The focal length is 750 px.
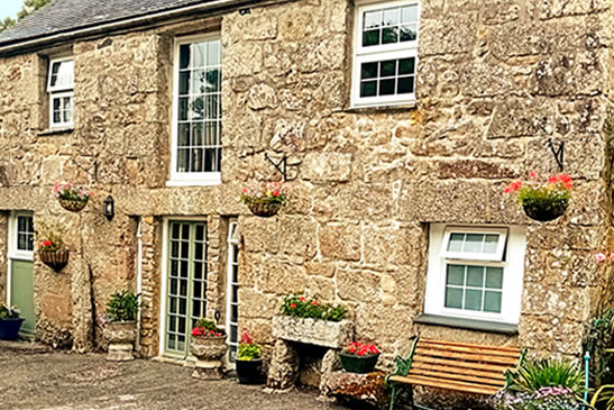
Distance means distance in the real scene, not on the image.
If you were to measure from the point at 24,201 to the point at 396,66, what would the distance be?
663cm

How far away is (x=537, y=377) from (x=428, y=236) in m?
1.92

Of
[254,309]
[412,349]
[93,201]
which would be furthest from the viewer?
[93,201]

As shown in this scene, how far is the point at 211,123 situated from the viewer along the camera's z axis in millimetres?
9916

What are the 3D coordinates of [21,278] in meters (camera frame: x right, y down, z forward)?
(-4.65, 1.19, 12.12)

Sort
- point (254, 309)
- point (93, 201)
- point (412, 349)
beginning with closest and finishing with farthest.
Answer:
point (412, 349)
point (254, 309)
point (93, 201)

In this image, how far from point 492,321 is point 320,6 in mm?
3899

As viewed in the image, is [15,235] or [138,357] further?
[15,235]

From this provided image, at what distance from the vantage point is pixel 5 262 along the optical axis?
12.3 m

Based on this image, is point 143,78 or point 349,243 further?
point 143,78

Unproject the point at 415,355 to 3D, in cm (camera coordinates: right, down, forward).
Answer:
(107, 148, 740)

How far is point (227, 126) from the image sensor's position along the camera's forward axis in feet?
30.4

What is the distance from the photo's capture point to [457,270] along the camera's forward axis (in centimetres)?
767

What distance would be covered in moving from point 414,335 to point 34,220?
667 centimetres

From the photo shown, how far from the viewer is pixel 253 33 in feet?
29.7

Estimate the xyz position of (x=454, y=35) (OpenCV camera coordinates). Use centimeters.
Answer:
(146, -169, 757)

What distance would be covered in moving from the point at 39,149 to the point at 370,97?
5.81m

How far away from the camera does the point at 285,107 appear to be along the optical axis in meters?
8.71

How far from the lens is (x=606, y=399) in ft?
23.5

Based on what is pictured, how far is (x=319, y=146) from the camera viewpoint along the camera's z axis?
8394 millimetres

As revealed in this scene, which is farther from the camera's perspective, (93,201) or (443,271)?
(93,201)

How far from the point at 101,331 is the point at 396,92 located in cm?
548

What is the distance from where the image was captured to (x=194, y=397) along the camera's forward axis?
7.97 meters
